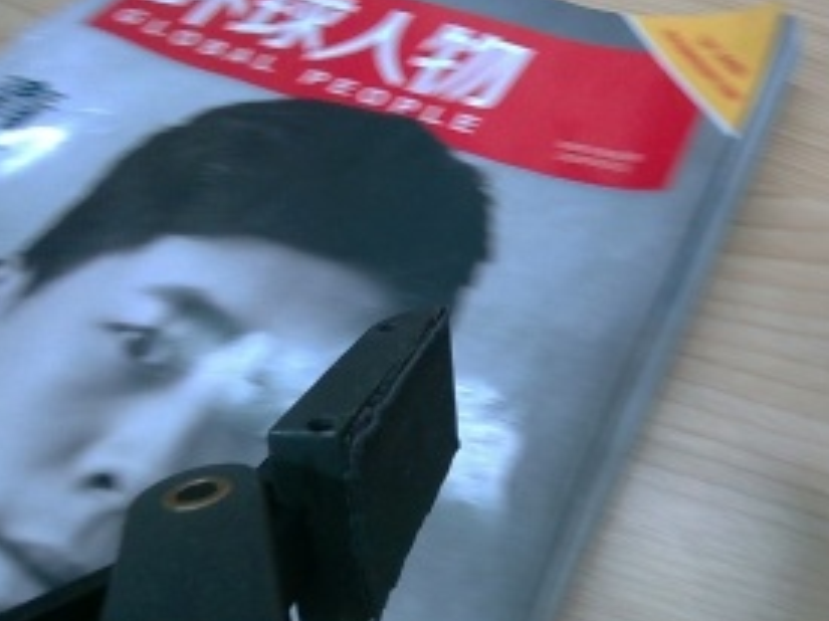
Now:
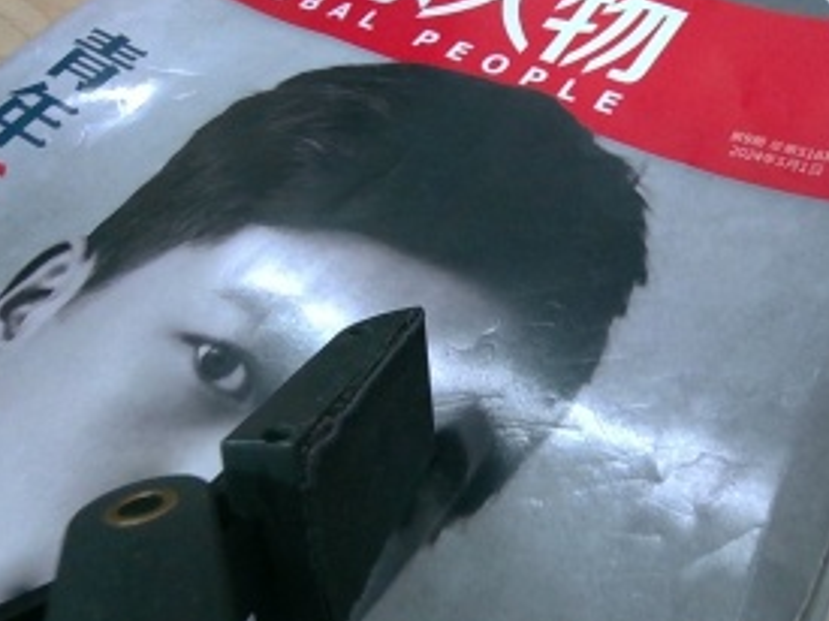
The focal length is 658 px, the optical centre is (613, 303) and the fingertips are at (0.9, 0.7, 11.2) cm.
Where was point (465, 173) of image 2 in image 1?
[349, 186]
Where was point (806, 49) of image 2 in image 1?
[621, 76]
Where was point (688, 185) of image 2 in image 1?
[525, 184]
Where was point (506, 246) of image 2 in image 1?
[383, 241]
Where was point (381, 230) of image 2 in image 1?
[279, 234]
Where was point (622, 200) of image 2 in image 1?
[475, 199]
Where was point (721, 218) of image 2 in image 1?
[548, 207]
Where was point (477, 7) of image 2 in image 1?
[358, 50]
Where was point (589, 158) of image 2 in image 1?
[450, 168]
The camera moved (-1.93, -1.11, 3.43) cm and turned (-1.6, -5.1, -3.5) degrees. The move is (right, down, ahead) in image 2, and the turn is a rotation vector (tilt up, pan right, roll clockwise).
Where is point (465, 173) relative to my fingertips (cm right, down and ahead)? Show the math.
Match in image 1: (349, 186)
Lens distortion: small
With the camera's turn undone = (349, 186) rotated by (1.6, 5.1, 3.5) degrees = (421, 157)
Shift in x = 421 - 465 = -44 px
Pixels from centre = 421 - 613 = -192 px
Depth = (focal length · move right - pixels from centre · move ahead) / shift = (658 · (-1.93) - (-192) · 3.43) / (-44) = (-1269.94 - (-658.56)) / (-44) = -611.38 / (-44) = 13.9 cm
Right of the camera = (x - centre x) · depth / focal length = (465 - 613) · 13.9 / 658 = -3.1 cm
Down from the camera = (y - centre y) · depth / focal length = (173 - 303) · 13.9 / 658 = -2.7 cm
From the fingertips = (right, down, depth) - fingertips = (-3.1, -2.7, 13.9) - (0.9, 0.7, 11.2) = (-4.0, -3.4, 2.7) cm
If I closed now, would that point be between the fingertips? no
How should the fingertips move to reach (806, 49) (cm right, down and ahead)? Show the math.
Match in image 1: (621, 76)
Lens distortion: small
With the camera's turn undone = (621, 76) rotated by (1.6, 5.1, 3.5) degrees = (695, 57)
Shift in x = 695 - 806 = -111 px
Pixels from centre = 695 - 613 = 82 px
Depth = (focal length · move right - pixels from centre · move ahead) / shift = (658 · (-1.93) - 82 · 3.43) / (-111) = (-1269.94 - 281.26) / (-111) = -1551.2 / (-111) = 14.0 cm
Right of the camera = (x - centre x) · depth / focal length = (806 - 613) · 14.0 / 658 = 4.1 cm
Down from the camera = (y - centre y) · depth / focal length = (49 - 303) · 14.0 / 658 = -5.4 cm
From the fingertips = (right, down, depth) - fingertips = (4.1, -5.4, 14.0) - (0.9, 0.7, 11.2) = (3.2, -6.1, 2.8) cm
If I closed now, would that point be between the fingertips? no
